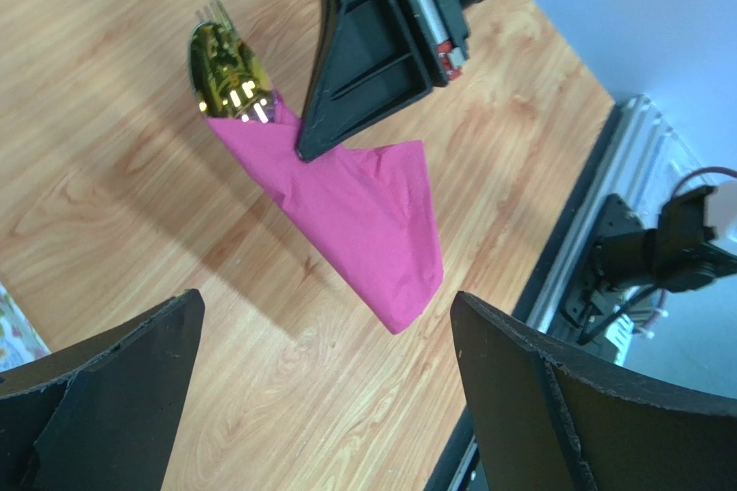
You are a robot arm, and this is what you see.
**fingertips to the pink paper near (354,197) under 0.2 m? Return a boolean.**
true

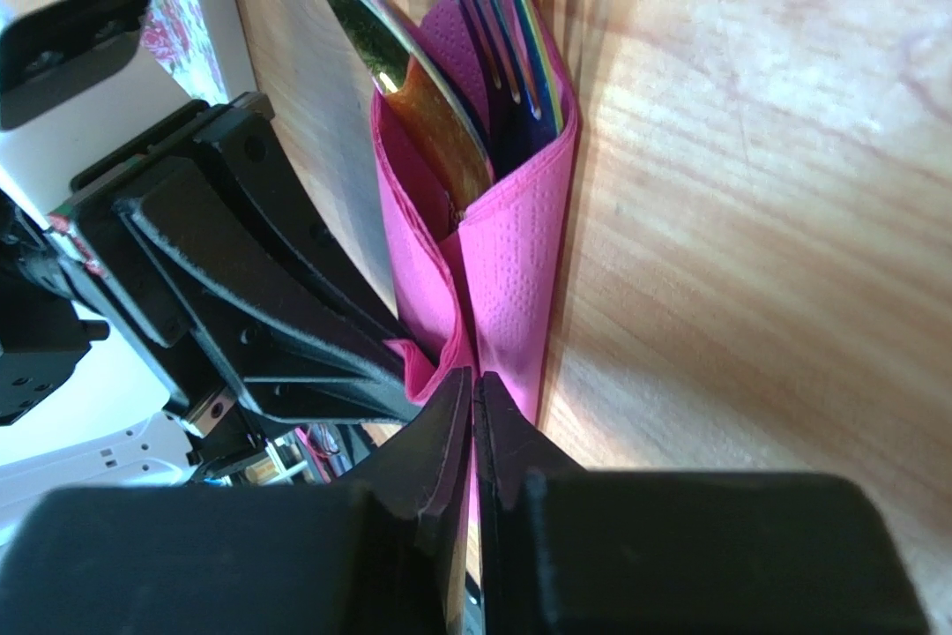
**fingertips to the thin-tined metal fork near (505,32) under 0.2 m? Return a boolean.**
true

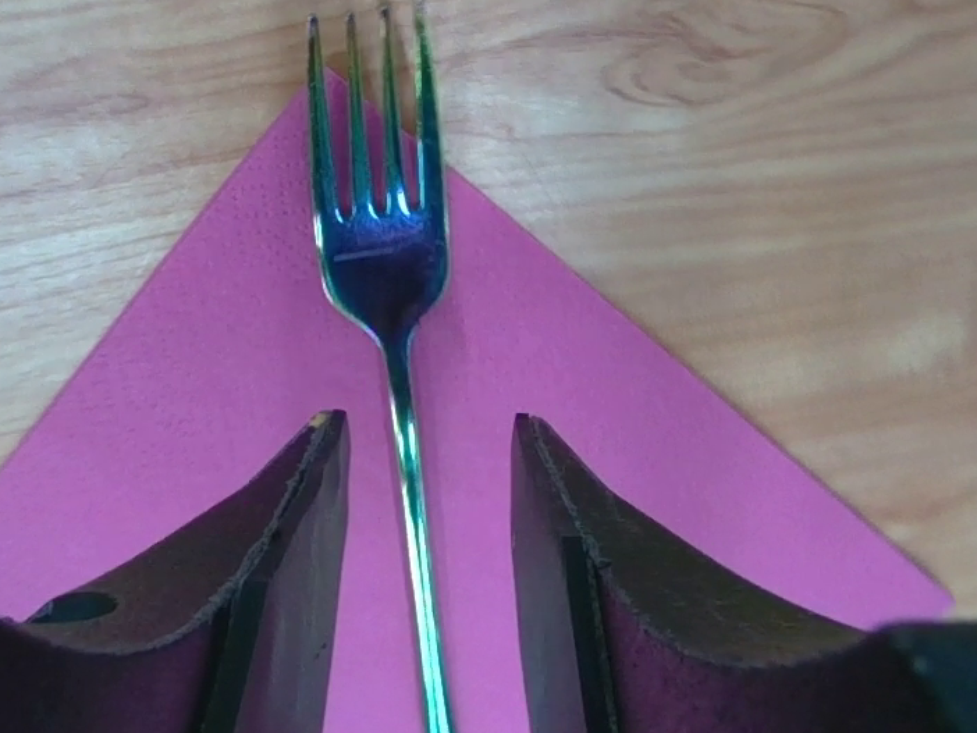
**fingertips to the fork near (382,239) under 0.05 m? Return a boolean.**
true

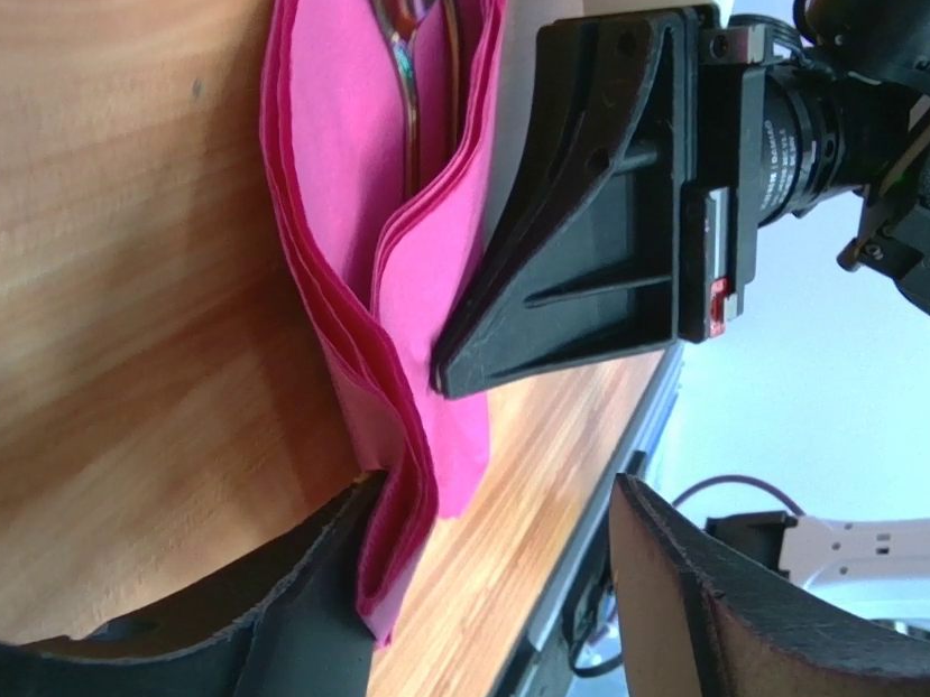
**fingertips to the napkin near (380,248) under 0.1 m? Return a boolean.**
true

